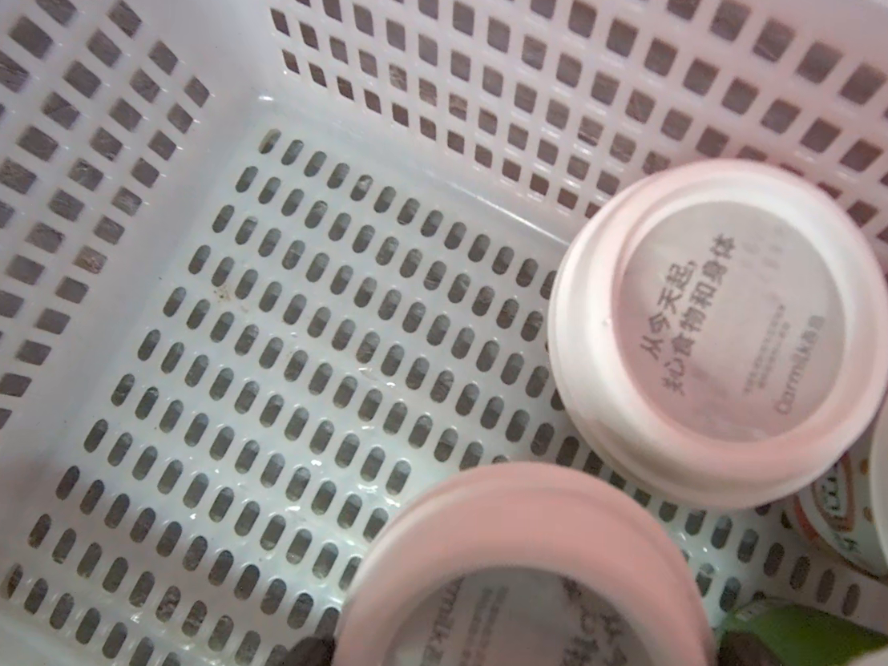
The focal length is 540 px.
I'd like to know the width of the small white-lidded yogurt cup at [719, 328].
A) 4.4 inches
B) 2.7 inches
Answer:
B
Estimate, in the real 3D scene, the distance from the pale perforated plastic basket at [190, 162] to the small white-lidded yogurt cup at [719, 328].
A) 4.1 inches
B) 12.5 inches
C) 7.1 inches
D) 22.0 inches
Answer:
C
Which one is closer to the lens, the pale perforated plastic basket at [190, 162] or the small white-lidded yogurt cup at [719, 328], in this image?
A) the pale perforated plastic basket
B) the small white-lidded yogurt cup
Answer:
B
